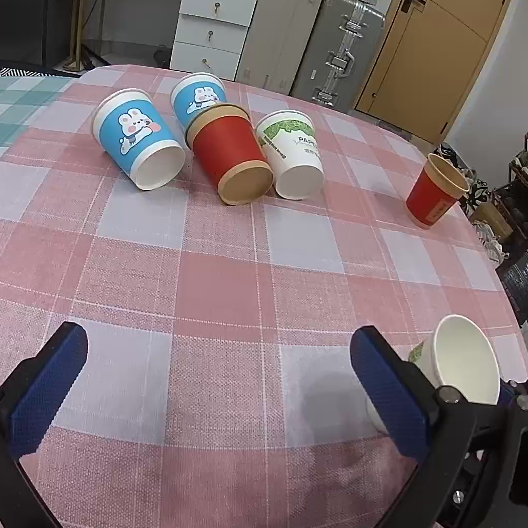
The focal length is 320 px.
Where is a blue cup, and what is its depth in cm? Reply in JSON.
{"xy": [127, 124], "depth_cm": 27.1}
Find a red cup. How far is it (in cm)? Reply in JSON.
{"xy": [441, 184], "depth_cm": 32.6}
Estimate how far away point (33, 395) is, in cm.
7.0
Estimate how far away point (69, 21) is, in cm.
148.2
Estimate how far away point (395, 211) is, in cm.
38.9
